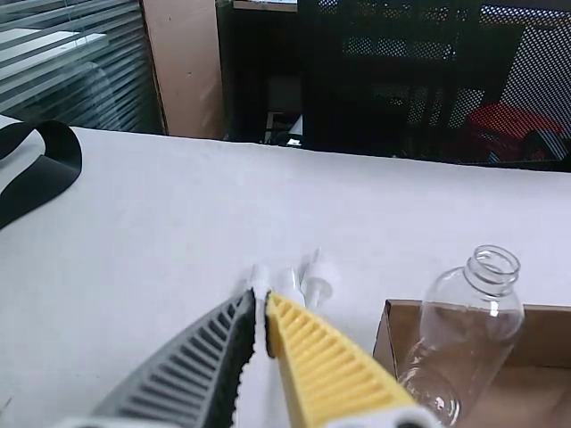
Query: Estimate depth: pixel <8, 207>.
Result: 39.0 cm
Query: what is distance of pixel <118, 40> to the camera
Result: 132.6 cm
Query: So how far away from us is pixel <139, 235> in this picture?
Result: 36.9 cm
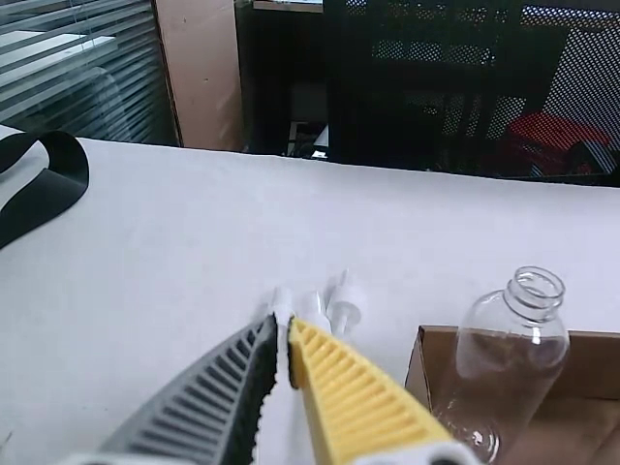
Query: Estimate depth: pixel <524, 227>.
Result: 39.7 cm
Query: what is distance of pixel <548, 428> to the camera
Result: 24.7 cm
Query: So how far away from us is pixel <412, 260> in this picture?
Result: 36.9 cm
